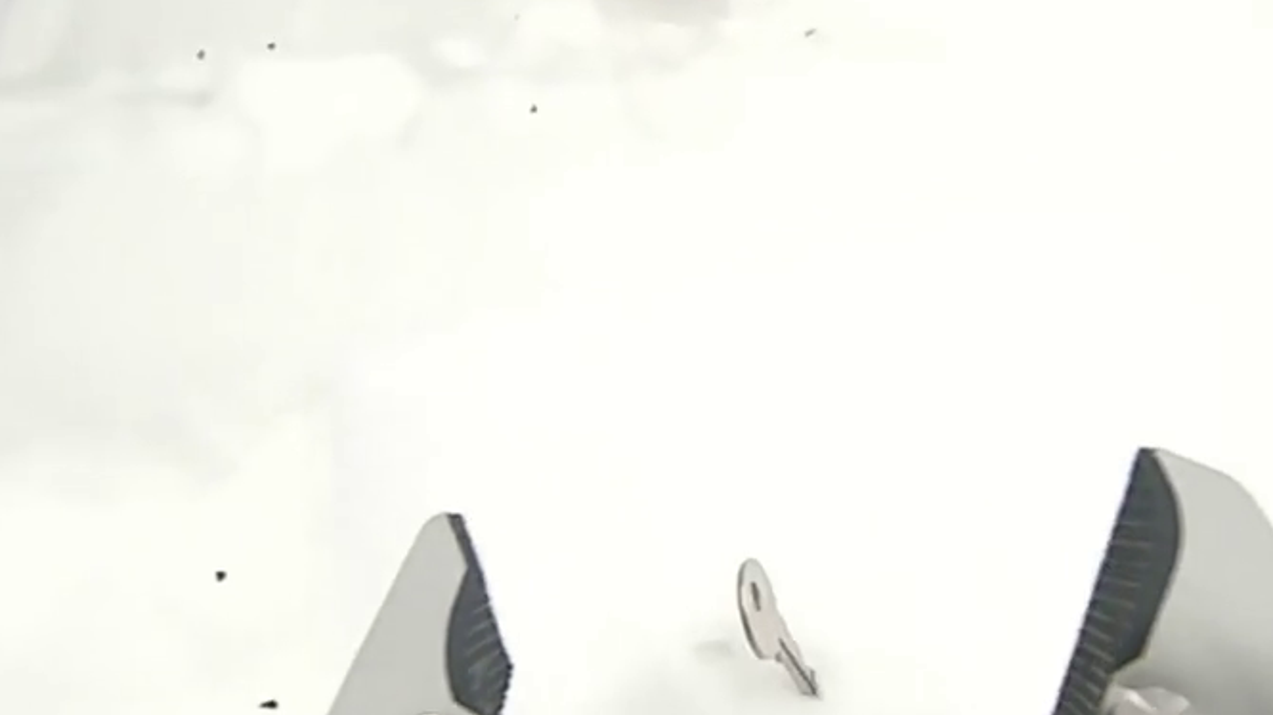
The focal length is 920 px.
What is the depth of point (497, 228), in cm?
25.6
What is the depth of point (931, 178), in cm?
26.7
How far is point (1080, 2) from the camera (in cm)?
31.1
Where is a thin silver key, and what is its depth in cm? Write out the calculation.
Pixel: (761, 614)
Edge pixels: (739, 571), (795, 685)
Size in the image = sqrt((795 - 739)^2 + (685 - 571)^2) = 127 px
Real size ≈ 2.7 cm
Depth = focal length * real size / size in the image = 920 * 2.7 / 127 = 19.6 cm
